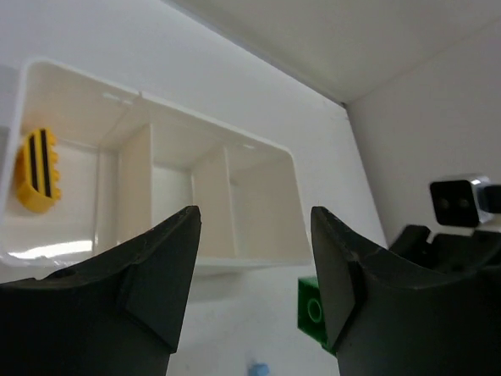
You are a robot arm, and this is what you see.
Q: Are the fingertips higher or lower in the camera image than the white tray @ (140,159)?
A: In the camera image, the fingertips appear lower than the white tray @ (140,159).
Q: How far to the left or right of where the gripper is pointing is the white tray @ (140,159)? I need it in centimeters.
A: Close to 11.4 cm to the left.
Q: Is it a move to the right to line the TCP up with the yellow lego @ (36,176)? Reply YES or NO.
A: NO
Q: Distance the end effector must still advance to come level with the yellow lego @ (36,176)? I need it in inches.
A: I'd say 2.9 in.
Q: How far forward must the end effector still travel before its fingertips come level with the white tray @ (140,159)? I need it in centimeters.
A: Around 12.0 cm forward.
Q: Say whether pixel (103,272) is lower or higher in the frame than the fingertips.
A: Pixel (103,272) is lower in the frame.
